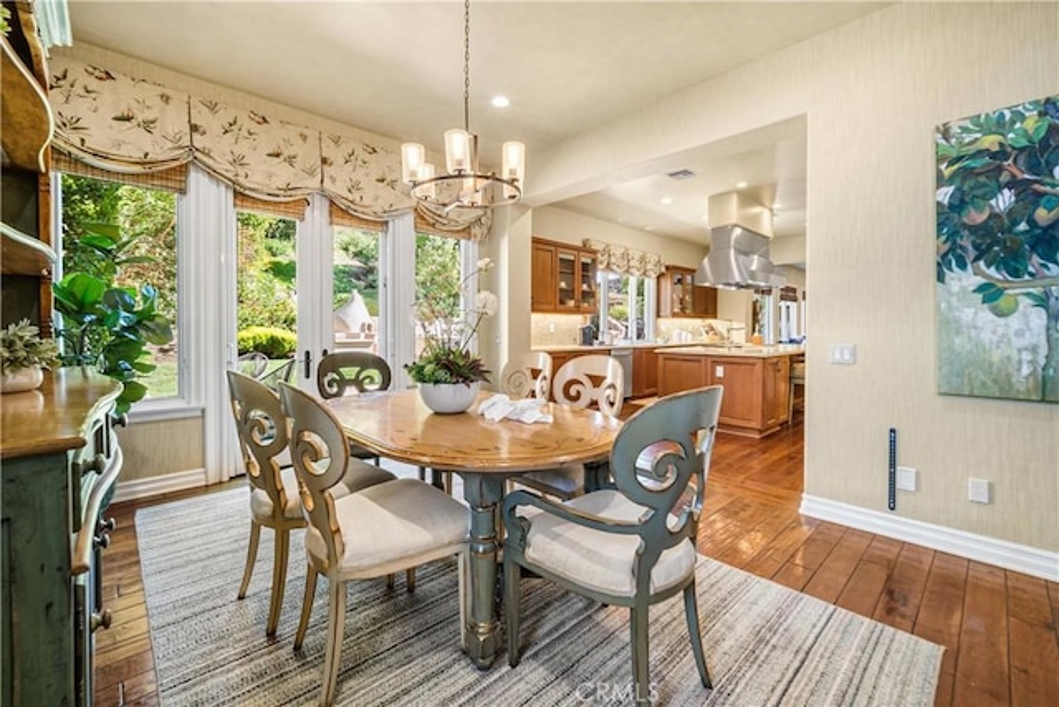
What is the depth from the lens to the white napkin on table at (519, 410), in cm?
207.7
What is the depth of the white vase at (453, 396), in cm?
215.2
